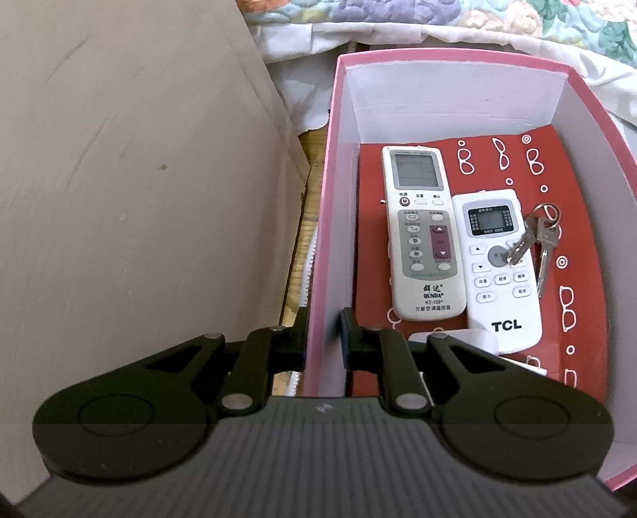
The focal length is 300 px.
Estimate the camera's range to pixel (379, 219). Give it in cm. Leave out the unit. 22.2
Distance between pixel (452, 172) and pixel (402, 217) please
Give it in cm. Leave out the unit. 6.8
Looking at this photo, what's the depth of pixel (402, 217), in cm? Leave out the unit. 20.8
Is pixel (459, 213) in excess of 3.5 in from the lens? yes
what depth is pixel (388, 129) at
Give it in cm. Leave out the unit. 24.9
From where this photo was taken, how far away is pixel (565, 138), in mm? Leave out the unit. 184
